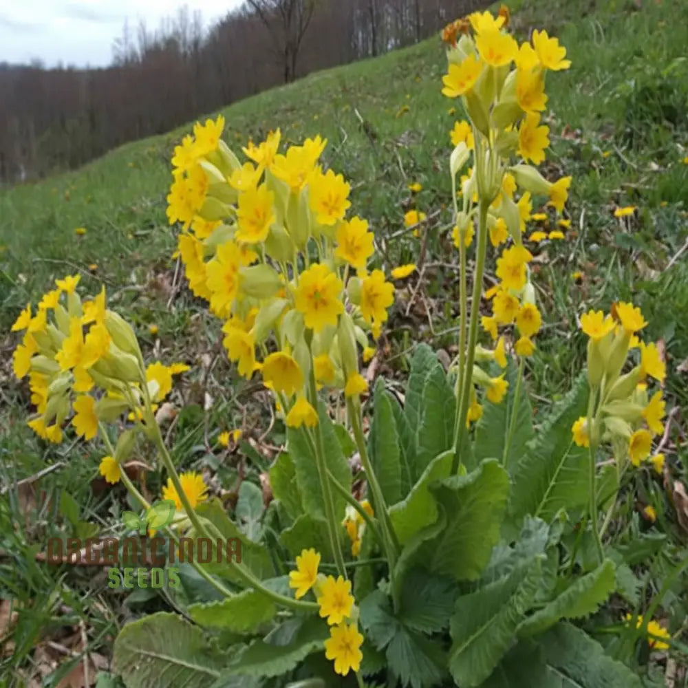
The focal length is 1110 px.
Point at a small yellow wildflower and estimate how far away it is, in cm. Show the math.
Position in the image: (335, 599)
Endpoints: (332, 576), (335, 624)
Span in pixels = sqrt((335 - 332)^2 + (624 - 576)^2) = 48 px
Physical span ≈ 1.5 cm
Distance from the camera = focal length * physical span / span in pixels = 1110 * 1.5 / 48 = 34.7 cm
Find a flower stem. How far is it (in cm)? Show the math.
Position in the image: (472, 335)
Endpoints: (453, 473), (484, 201)
Span in pixels = sqrt((484 - 453)^2 + (473 - 201)^2) = 274 px
Physical span ≈ 8.4 cm
Distance from the camera = focal length * physical span / span in pixels = 1110 * 8.4 / 274 = 34.0 cm
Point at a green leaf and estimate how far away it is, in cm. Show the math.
Position in the image: (553, 464)
Endpoints: (517, 526), (583, 375)
Span in pixels = sqrt((583 - 517)^2 + (526 - 375)^2) = 165 px
Physical span ≈ 6.3 cm
Distance from the camera = focal length * physical span / span in pixels = 1110 * 6.3 / 165 = 42.4 cm
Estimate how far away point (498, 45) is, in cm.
31.1
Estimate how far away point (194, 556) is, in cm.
39.0
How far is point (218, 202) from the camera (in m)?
0.320
